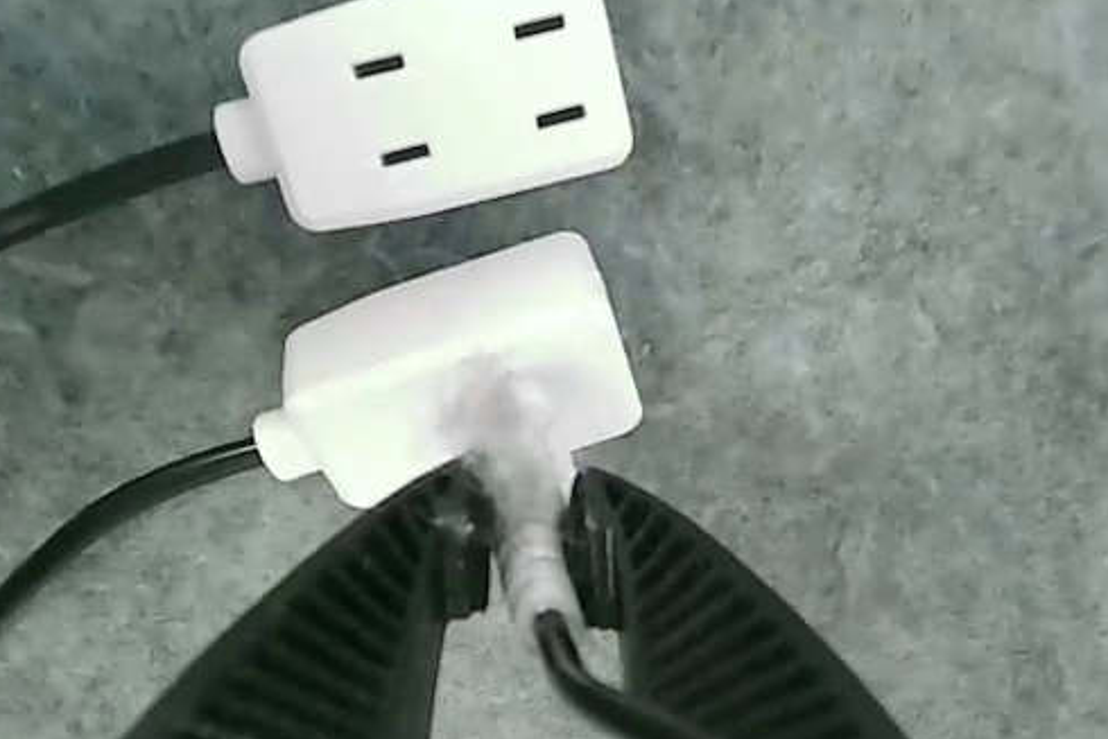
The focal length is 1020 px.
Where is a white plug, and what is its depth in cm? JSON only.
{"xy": [469, 87], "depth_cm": 12.5}
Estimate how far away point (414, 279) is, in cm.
15.4
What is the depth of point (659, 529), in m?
0.121
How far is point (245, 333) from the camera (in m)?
0.155
